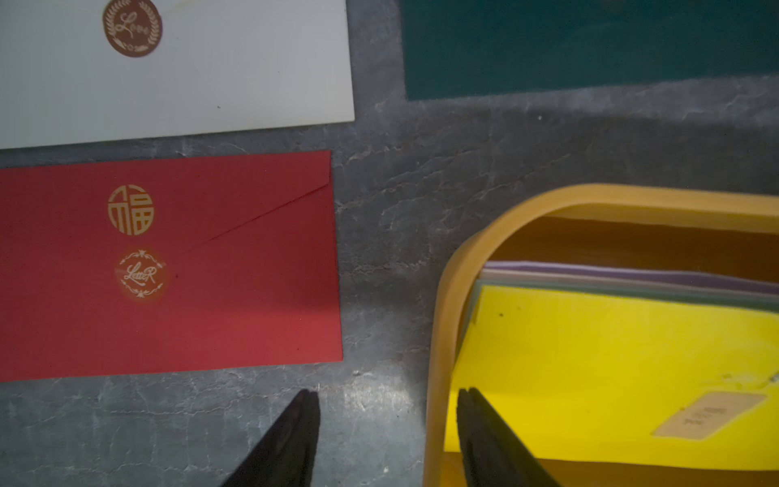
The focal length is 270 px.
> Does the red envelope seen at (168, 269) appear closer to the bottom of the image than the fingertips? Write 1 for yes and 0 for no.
0
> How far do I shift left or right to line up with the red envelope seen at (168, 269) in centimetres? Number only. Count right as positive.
-12.0
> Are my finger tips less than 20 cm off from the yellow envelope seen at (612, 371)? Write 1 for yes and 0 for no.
1
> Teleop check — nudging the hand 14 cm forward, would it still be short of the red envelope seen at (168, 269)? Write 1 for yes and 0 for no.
0
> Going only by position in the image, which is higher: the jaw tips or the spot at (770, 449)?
the jaw tips
